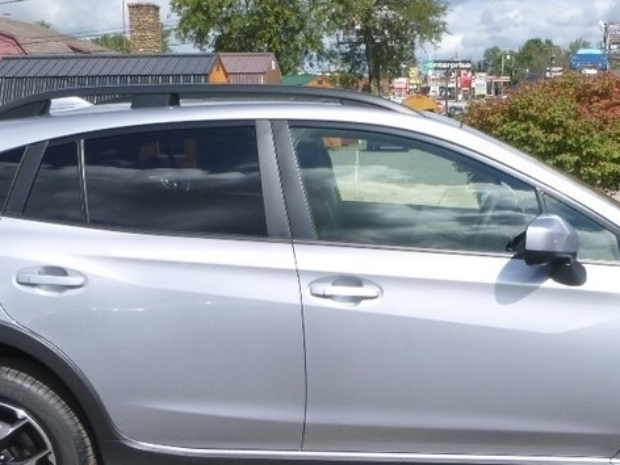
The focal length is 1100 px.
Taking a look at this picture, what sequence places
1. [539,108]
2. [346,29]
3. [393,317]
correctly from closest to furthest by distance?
[393,317] → [539,108] → [346,29]

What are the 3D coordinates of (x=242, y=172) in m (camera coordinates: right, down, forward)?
(-0.26, -0.23, 4.26)

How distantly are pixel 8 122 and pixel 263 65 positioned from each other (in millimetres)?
28556

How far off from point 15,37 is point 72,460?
43047 millimetres

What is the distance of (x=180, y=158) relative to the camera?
4.32 m

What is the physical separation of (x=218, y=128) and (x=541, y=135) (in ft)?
46.2

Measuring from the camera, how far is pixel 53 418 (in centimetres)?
415

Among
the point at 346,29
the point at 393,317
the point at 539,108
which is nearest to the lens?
the point at 393,317

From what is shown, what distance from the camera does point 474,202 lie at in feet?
13.9

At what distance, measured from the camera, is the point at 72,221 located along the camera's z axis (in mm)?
4275

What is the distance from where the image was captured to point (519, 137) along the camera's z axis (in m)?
17.9

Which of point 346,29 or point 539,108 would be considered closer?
point 539,108

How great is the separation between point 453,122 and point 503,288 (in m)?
0.82

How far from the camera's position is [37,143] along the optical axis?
4.39m

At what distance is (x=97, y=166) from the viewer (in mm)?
4349

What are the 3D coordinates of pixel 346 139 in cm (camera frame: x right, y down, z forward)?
(14, -36, 431)

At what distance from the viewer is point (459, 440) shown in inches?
160

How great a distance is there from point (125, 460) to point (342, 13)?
47.5 meters

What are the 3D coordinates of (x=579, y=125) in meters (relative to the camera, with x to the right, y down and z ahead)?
(4.35, -1.72, 17.71)

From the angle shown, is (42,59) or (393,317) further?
(42,59)

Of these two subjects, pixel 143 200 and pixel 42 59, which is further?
pixel 42 59

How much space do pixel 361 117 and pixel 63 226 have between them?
1.21 m

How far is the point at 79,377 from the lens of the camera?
4137mm
